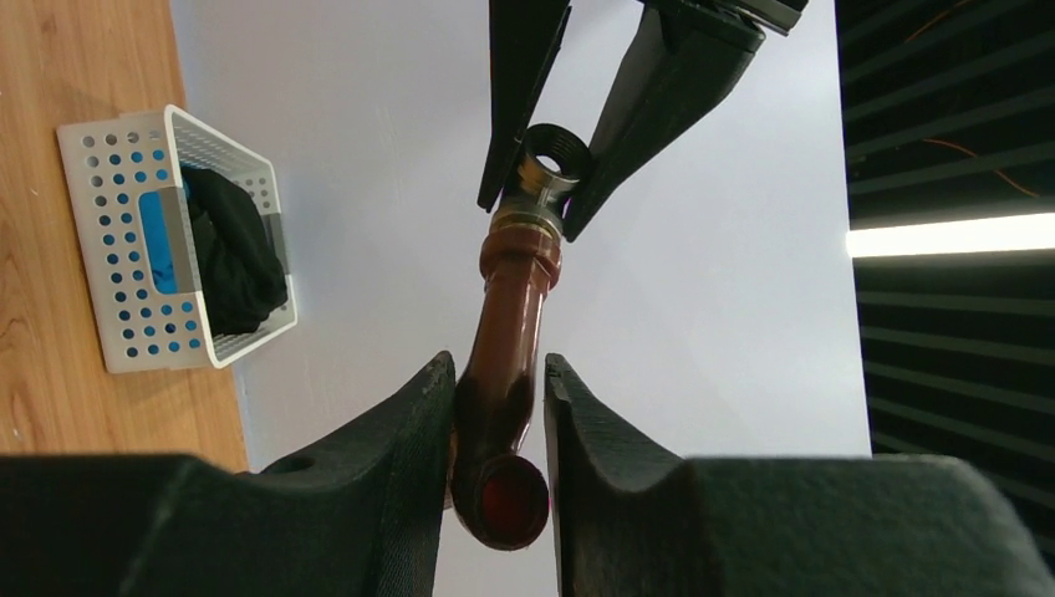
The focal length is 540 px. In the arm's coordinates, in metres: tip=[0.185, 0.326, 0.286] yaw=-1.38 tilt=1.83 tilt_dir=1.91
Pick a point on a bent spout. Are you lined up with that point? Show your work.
Bent spout: pixel (510, 312)
Going straight down, the gripper lands at: (501, 365)
Gap right in the picture ~ -0.014 m
Gap up in the picture ~ -0.005 m (measured in the arm's xy plane; from this camera angle, the point appears above the landing spot)
Picture right, in the arm's axes = (cos(yaw), sin(yaw)) = (cos(-1.38), sin(-1.38)) = (0.190, -0.982)
Picture up, in the arm's axes = (-sin(yaw), cos(yaw)) = (0.982, 0.190)
Move = gap right * picture right + gap up * picture up = -0.014 * (0.190, -0.982) + (-0.005) * (0.982, 0.190) = (-0.008, 0.013) m
Goal = tip + move = (0.185, 0.326) + (-0.008, 0.013) = (0.177, 0.339) m
Distance to move = sqrt((-0.008)**2 + 0.013**2) = 0.015 m
Lined up (within 0.02 m)? 0.015 < 0.02, so yes
